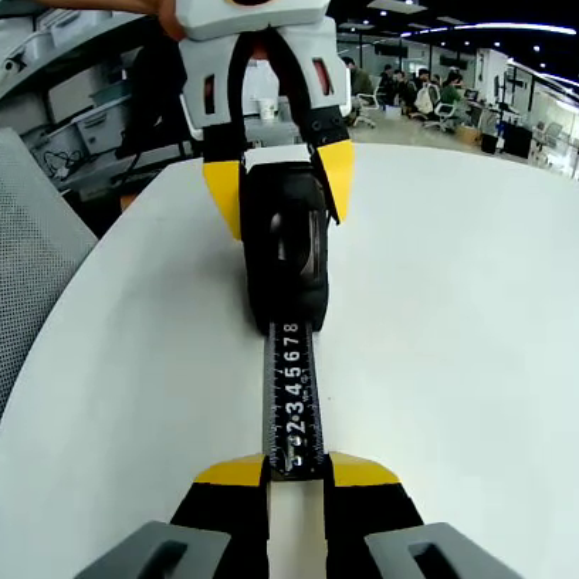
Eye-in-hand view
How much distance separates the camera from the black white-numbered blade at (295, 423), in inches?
about 4.8 inches
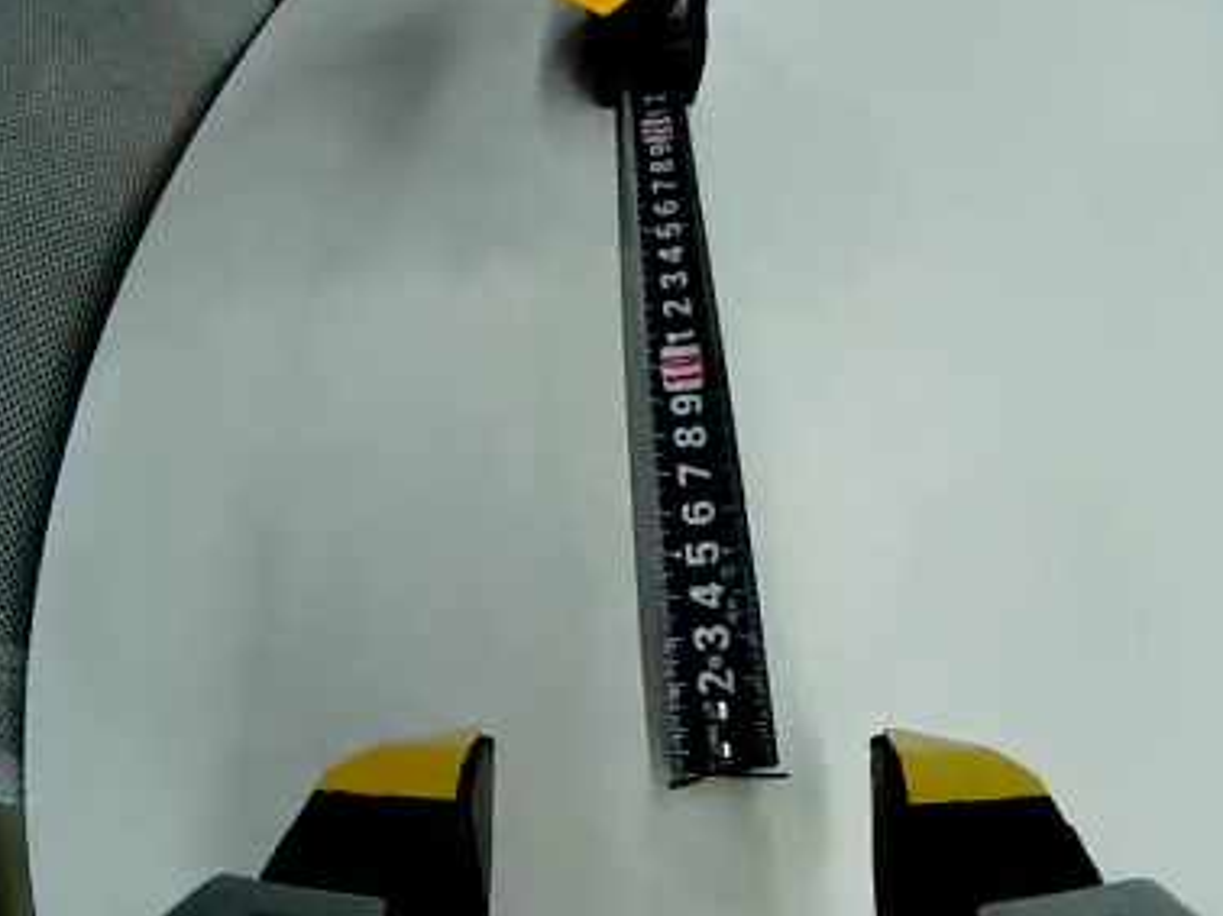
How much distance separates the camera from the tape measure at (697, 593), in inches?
about 5.8 inches
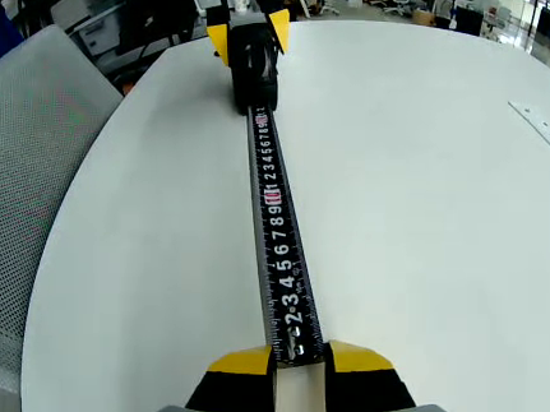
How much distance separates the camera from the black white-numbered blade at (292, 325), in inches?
about 4.5 inches
